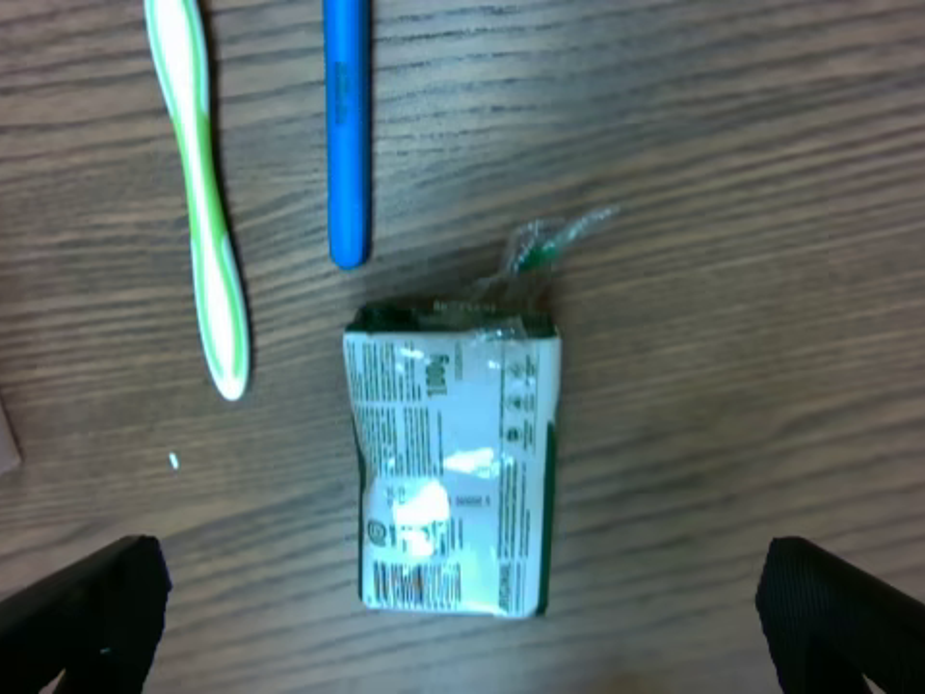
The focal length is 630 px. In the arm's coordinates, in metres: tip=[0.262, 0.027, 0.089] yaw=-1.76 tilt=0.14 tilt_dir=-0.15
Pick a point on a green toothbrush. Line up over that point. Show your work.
Green toothbrush: pixel (224, 357)
Going straight down, the gripper lands at: (455, 406)
Error right in the picture ≈ -0.067 m
Error up in the picture ≈ 0.005 m
Picture right, in the arm's axes = (cos(yaw), sin(yaw)) = (cos(-1.76), sin(-1.76)) = (-0.188, -0.982)
Picture up, in the arm's axes = (-sin(yaw), cos(yaw)) = (0.982, -0.188)
Move = error right × picture right + error up × picture up = -0.067 × (-0.188, -0.982) + 0.005 × (0.982, -0.188) = (0.018, 0.065) m
Target = tip + move = (0.262, 0.027) + (0.018, 0.065) = (0.280, 0.092) m
Distance to move = √(0.018² + 0.065²) = 0.067 m
Lined up to begin with (within 0.02 m)? 0.067 ≥ 0.02, so no
